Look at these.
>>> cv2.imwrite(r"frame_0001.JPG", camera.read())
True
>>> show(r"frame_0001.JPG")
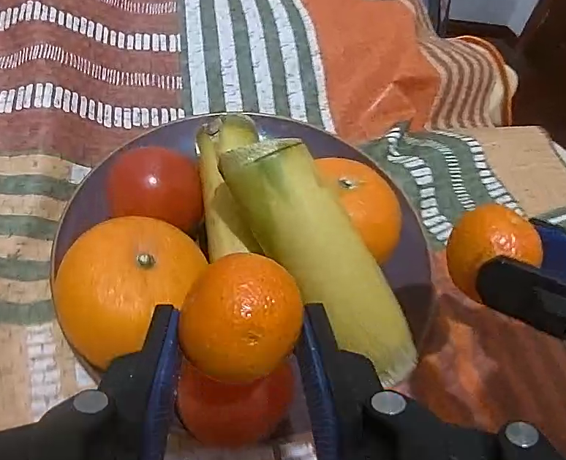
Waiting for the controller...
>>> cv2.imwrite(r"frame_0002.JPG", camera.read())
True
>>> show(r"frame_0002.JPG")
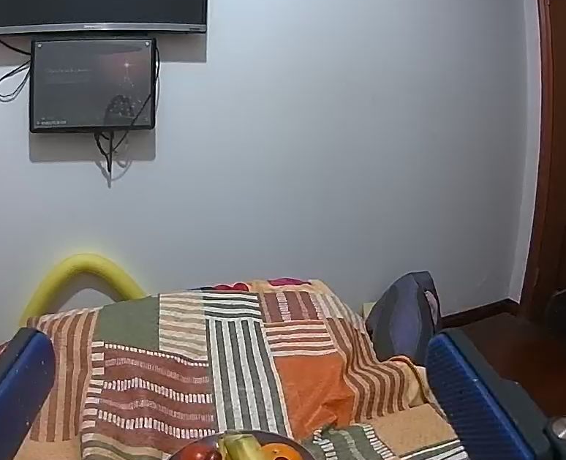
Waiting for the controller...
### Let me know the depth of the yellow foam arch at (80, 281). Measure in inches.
55 inches

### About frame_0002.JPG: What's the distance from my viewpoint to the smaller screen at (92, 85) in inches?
48 inches

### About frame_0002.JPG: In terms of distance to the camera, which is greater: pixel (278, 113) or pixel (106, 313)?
pixel (278, 113)

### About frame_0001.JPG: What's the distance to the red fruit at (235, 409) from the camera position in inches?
6 inches

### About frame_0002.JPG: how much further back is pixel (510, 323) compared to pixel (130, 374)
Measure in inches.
63 inches

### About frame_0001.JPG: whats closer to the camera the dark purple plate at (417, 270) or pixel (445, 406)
pixel (445, 406)

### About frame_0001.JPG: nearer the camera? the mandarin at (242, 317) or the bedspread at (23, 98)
the mandarin

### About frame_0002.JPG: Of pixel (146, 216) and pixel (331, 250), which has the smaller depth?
pixel (146, 216)

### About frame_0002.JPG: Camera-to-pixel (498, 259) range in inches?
88 inches

